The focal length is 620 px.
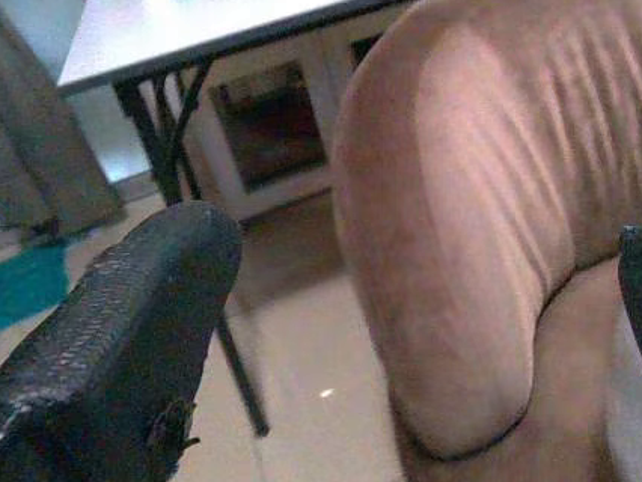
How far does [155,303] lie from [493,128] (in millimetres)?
577

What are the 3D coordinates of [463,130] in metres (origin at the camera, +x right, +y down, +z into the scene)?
(0.137, -0.106, 0.576)

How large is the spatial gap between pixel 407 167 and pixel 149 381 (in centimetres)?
47.9

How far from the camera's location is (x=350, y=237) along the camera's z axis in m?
0.53

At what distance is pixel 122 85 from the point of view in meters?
0.73

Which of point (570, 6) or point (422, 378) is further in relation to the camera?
point (570, 6)

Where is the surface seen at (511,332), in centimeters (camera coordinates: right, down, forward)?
(17.0, 8.1, 53.9)

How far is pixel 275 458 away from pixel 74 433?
1042 mm

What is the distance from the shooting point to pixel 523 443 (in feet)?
1.88

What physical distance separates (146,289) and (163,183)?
2.516ft

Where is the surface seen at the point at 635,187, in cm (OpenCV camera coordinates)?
(37.1, -6.2, 69.0)

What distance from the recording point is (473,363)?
0.52 meters

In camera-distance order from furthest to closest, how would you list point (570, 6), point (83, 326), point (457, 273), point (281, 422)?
point (281, 422)
point (570, 6)
point (457, 273)
point (83, 326)

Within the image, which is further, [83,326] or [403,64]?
[403,64]

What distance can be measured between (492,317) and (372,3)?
423 mm

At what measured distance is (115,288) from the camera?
71 mm

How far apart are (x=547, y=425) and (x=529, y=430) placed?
0.058 ft

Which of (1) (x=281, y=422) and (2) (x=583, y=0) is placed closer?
(2) (x=583, y=0)

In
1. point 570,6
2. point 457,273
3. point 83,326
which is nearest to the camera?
point 83,326

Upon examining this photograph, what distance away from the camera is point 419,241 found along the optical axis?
50.8 centimetres

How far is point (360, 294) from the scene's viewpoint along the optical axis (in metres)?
0.52

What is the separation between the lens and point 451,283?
19.96 inches

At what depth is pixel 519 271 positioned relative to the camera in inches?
22.73
